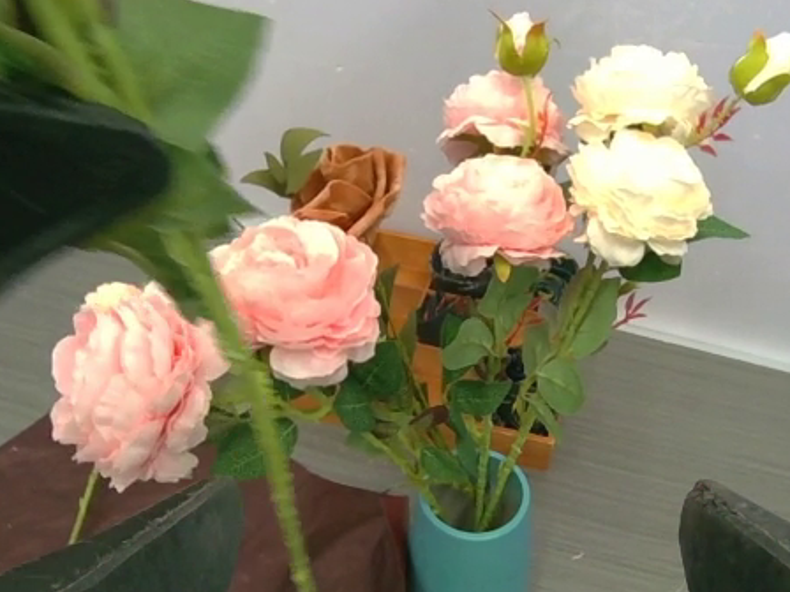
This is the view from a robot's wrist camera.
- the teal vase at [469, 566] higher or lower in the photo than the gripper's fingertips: lower
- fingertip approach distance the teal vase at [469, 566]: 0.148 metres
